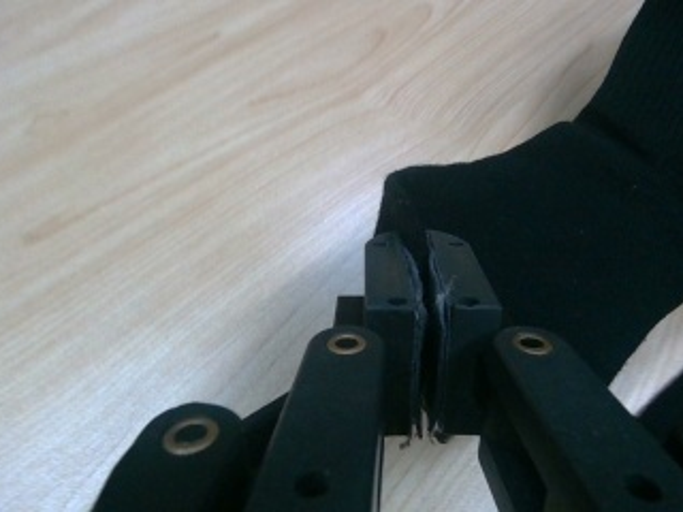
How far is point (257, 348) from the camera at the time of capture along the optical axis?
173mm

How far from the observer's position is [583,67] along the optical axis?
26.7cm

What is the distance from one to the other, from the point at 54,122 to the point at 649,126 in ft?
0.914

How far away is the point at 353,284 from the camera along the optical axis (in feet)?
0.616

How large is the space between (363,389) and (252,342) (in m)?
0.117

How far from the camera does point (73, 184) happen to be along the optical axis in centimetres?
21.1

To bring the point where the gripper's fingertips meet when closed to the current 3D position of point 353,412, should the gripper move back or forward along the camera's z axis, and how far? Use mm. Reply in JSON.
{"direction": "back", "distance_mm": 53}

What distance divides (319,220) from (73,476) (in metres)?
0.125

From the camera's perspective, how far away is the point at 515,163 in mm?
215

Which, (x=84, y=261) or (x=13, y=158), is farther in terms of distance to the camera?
(x=13, y=158)

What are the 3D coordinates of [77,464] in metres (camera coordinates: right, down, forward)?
(-0.084, 0.067, 0.152)

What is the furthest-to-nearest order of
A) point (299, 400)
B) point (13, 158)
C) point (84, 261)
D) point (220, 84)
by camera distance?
point (220, 84), point (13, 158), point (84, 261), point (299, 400)

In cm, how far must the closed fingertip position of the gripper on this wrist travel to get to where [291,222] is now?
10.0

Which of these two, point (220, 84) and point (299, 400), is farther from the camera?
point (220, 84)

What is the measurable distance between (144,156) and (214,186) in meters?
0.038

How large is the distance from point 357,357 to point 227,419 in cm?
2.0

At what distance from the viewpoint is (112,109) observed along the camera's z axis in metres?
0.236

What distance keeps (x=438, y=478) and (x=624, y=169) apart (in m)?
0.159

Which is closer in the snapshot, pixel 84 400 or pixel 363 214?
pixel 84 400

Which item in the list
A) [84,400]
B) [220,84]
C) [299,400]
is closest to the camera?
[299,400]

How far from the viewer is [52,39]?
0.263 m

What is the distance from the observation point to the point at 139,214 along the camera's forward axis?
20.3cm

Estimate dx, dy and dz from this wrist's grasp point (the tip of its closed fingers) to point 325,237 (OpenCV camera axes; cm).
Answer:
(-2.3, -1.5, 8.6)

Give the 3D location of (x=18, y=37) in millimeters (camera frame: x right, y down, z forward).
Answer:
(-176, -120, 263)

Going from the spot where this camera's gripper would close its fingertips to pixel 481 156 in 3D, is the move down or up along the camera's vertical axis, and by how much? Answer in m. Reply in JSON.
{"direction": "up", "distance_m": 0.057}

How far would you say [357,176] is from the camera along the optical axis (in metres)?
0.217

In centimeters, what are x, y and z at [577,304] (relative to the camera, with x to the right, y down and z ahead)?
(9.4, 1.9, 17.9)
